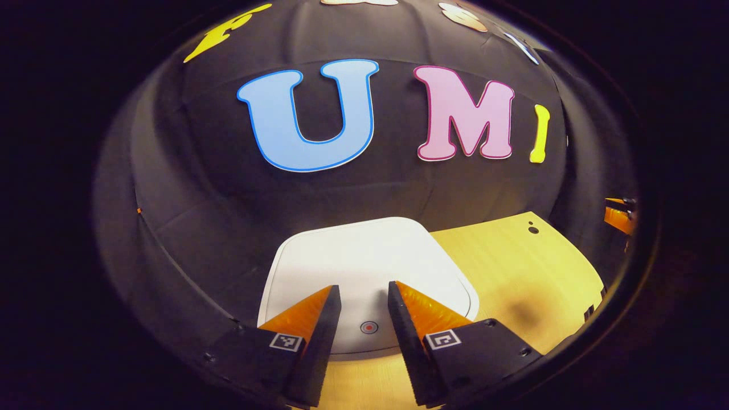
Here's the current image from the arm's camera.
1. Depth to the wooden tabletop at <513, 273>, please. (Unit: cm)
approximately 42 centimeters
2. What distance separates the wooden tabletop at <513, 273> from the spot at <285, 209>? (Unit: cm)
approximately 76 centimeters
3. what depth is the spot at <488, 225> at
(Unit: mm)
approximately 647 millimeters
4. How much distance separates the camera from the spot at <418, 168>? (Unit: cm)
approximately 47 centimeters
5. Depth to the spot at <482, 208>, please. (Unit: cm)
approximately 60 centimeters
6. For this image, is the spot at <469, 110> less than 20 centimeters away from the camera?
no
